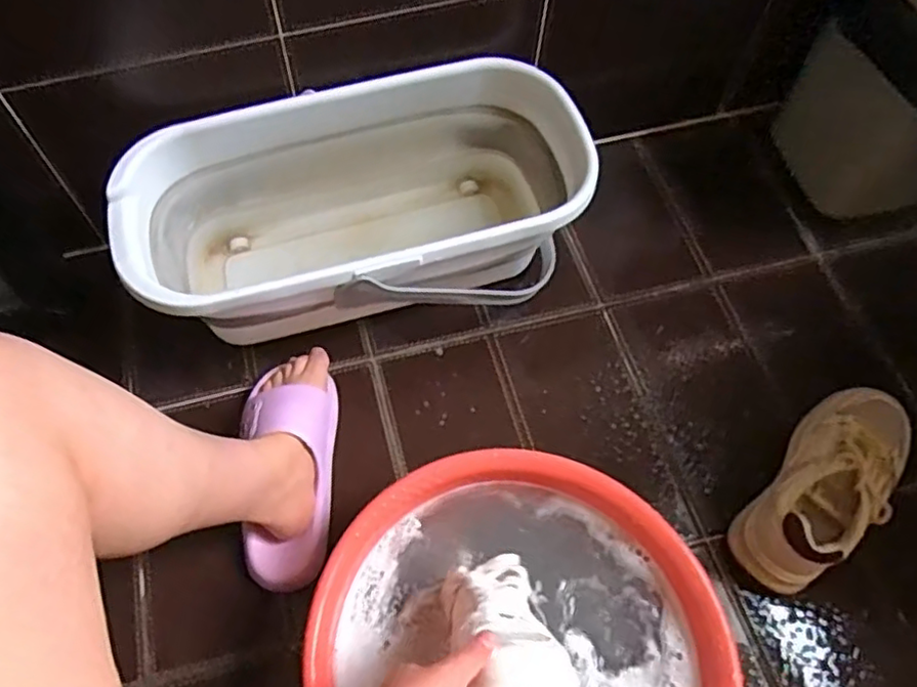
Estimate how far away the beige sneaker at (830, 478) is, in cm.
68.0
